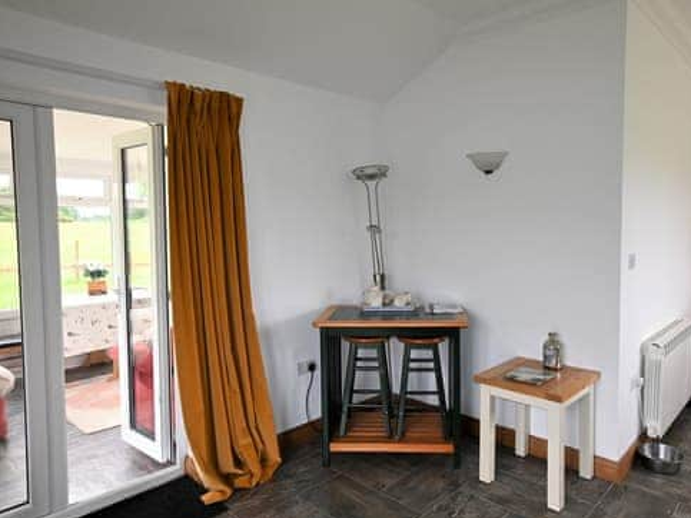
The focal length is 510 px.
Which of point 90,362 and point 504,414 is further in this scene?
point 90,362

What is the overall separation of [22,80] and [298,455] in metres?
2.48

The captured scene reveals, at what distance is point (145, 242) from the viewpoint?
9.92 ft

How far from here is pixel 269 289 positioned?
3.21m

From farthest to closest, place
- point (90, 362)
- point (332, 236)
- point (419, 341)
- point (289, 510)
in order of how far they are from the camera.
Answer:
point (90, 362), point (332, 236), point (419, 341), point (289, 510)

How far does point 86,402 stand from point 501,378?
316 centimetres

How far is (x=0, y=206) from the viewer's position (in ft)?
7.51

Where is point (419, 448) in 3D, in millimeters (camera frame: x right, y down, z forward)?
(441, 1125, 2970)

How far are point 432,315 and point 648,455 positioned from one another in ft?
4.86

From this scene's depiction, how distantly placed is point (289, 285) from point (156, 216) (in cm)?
92

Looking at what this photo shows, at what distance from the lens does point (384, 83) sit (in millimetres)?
3666

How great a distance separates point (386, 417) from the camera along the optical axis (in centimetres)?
314

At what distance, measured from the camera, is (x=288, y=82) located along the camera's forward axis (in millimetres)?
3291

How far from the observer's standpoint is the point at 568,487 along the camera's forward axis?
274cm

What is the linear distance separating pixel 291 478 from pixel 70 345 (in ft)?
8.14

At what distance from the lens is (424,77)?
12.0 ft

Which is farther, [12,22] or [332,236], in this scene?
[332,236]

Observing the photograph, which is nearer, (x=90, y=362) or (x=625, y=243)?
(x=625, y=243)

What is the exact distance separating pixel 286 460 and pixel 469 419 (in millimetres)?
1288

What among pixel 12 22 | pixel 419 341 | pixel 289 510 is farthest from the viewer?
pixel 419 341

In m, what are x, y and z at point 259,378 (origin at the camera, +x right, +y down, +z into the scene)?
(-0.50, 0.69, 2.91)

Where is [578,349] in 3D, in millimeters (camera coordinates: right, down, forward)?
(1342, 526, 2923)

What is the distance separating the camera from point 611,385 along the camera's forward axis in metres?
2.80
